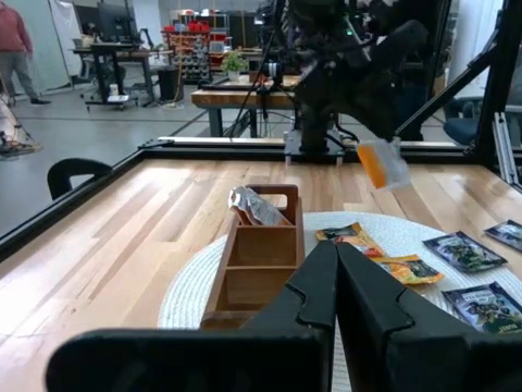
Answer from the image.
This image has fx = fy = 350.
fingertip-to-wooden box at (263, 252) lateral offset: 2.3 in left
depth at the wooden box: 15.0 in
